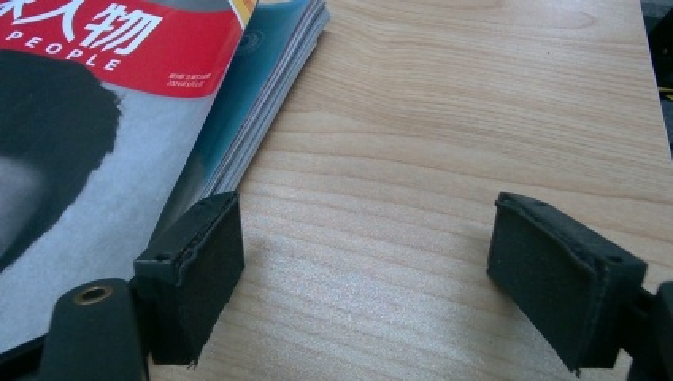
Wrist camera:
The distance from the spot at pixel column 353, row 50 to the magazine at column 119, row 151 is 10.1 cm.
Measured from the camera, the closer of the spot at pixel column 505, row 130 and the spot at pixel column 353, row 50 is the spot at pixel column 505, row 130.
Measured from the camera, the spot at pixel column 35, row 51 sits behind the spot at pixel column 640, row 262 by 8.8 cm.
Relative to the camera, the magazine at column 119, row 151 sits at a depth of 12.0 cm.
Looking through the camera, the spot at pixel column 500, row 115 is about 13.5 cm away.
